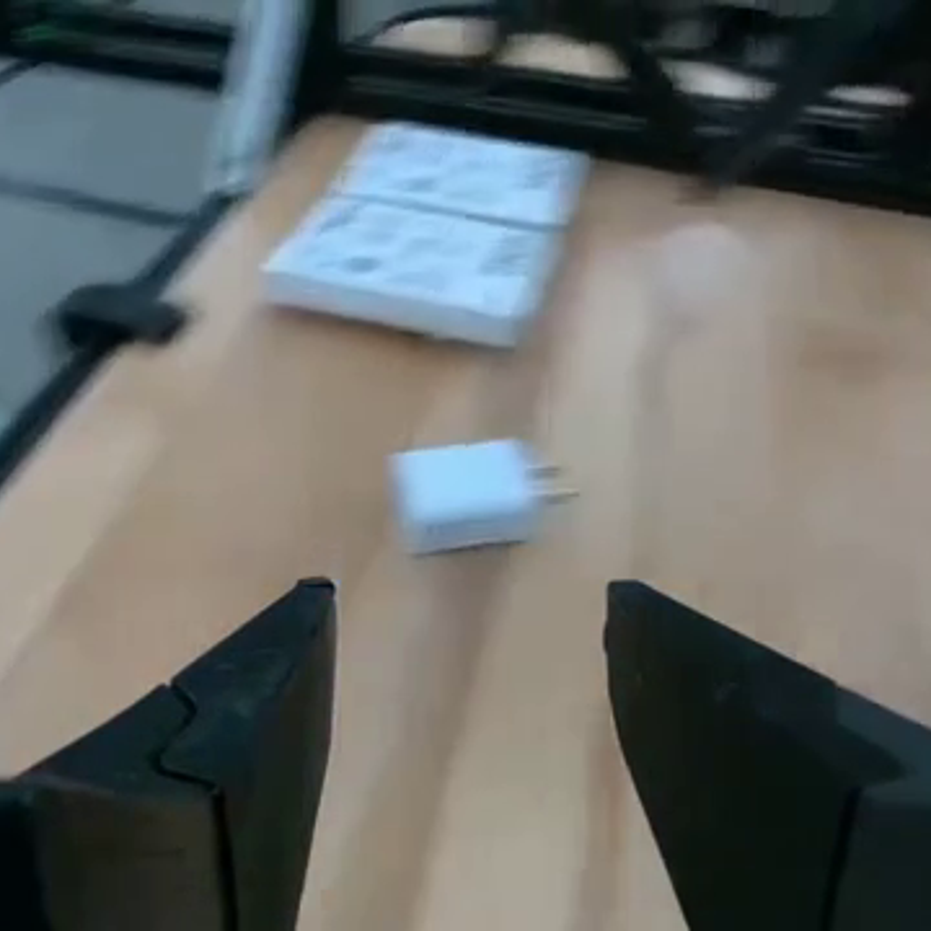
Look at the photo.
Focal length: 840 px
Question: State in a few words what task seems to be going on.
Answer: Probably picking up a small white plug adapter

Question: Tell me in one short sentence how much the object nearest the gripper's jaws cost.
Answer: The photo can't show what it cost.

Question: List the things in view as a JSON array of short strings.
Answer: ["white plug adapter with metal prongs", "white box-like object with printed markings", "wooden tabletop", "two dark gripper jaws", "silver metal post", "black frame and cables", "grey tiled floor"]

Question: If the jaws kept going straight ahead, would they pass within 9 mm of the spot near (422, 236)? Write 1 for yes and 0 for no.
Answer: 0

